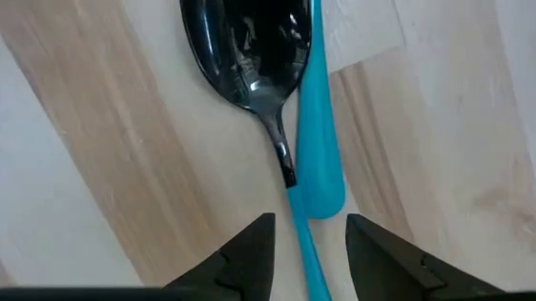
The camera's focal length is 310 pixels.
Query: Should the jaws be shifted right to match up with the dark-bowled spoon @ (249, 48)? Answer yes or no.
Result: No
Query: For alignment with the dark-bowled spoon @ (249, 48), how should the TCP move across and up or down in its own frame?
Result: 0.9 in left, then 2.3 in up
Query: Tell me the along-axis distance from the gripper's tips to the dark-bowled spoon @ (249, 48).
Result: 0.8 in
